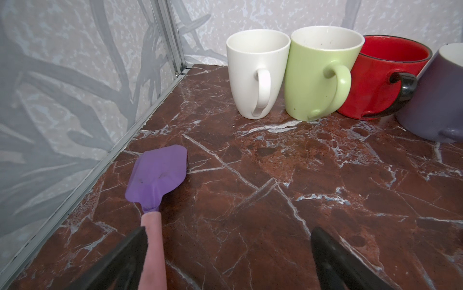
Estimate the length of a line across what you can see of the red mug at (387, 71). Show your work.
Physical size ≈ 11.7 cm
Endpoints: (369, 120), (401, 37)
Size in pixels = √((401 − 369)² + (120 − 37)²) = 89 px
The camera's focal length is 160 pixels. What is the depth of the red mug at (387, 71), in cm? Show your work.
Depth = focal length × physical size / size in pixels = 160 × 11.7 / 89 = 21.0 cm
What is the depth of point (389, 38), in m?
0.232
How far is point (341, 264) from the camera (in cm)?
6.9
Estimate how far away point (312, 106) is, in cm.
22.5
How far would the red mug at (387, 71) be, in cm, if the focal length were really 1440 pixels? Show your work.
Depth = focal length × physical size / size in pixels = 1440 × 11.7 / 89 = 189.3 cm
